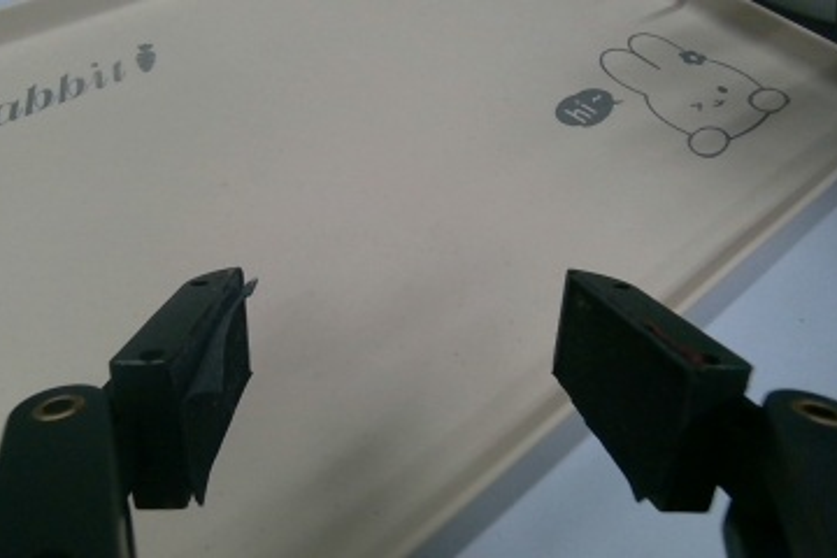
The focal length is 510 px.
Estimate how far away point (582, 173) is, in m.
0.194
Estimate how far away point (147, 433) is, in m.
0.069
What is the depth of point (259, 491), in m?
0.129
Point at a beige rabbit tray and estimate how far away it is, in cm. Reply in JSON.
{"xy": [408, 154], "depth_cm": 19.6}
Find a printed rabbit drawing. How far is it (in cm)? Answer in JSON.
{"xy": [712, 103], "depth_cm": 21.8}
